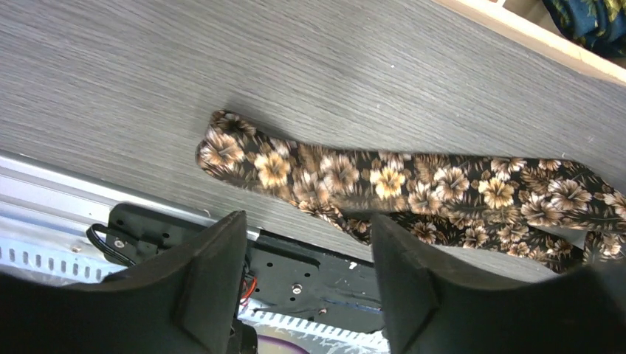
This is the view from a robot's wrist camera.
Point 99,21 or point 82,251: which one is farther away from the camera?
=> Point 82,251.
How far back from the lens is point 407,71?
=> 0.231 meters.
Find the real distance, not the image one, between point 582,245 and point 82,251.
=> 0.507 meters.
Find the distance between point 367,331 and the camera.
=> 0.386 meters.
